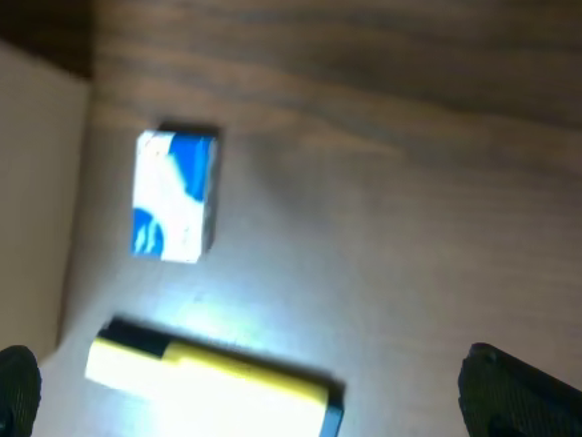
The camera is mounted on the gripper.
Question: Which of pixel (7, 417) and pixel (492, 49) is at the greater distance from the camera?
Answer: Pixel (492, 49).

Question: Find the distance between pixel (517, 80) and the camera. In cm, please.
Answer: About 18.0cm.

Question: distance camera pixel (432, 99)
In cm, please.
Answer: About 18.3cm.

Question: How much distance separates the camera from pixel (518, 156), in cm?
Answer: About 18.3cm.

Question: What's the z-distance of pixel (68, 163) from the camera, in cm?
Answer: About 18.2cm.

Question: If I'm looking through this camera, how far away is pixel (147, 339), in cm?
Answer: About 20.0cm.

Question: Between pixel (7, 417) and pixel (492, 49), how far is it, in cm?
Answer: About 19.9cm.

